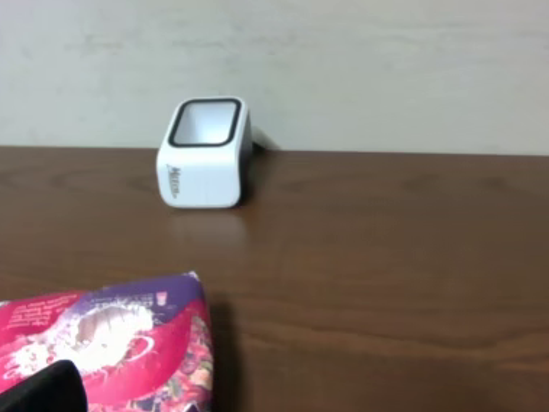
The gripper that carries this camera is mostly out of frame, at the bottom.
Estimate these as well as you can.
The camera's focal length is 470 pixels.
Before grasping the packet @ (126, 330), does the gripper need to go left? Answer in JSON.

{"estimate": true}

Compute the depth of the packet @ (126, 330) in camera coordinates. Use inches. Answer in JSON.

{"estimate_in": 10.4}

